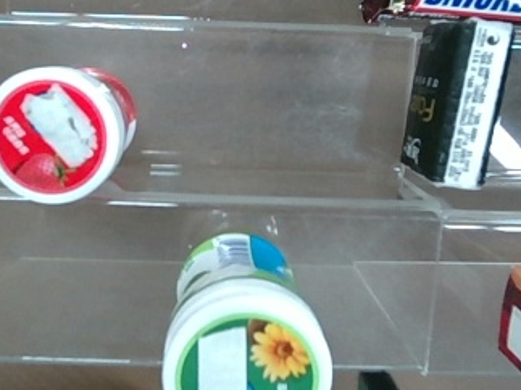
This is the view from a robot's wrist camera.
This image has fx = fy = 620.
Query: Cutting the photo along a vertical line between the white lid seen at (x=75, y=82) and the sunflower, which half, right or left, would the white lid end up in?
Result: left
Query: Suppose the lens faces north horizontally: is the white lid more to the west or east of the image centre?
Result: west
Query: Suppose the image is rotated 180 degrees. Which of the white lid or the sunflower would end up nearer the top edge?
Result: the sunflower
